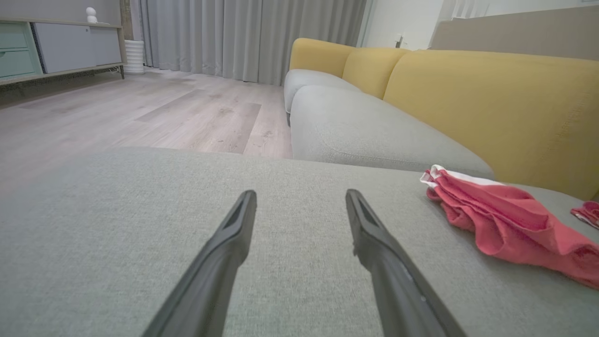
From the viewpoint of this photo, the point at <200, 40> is 3.13 meters away.
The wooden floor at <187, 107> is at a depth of 1.80 meters.
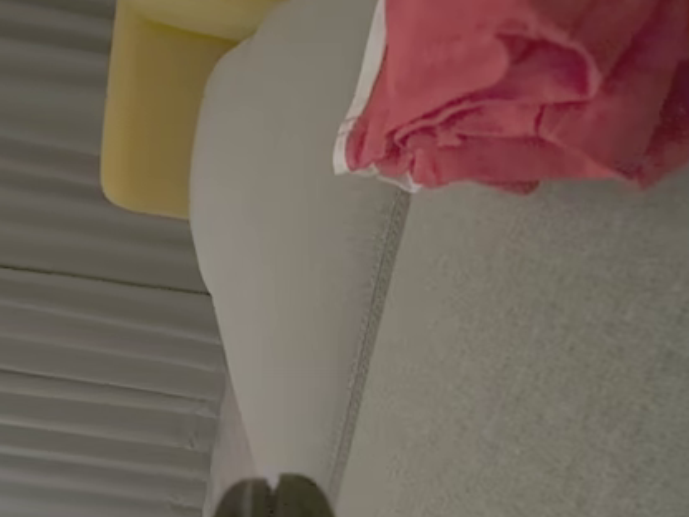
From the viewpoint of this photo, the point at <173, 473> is 3.95 meters away.
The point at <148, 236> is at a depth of 3.75 meters.
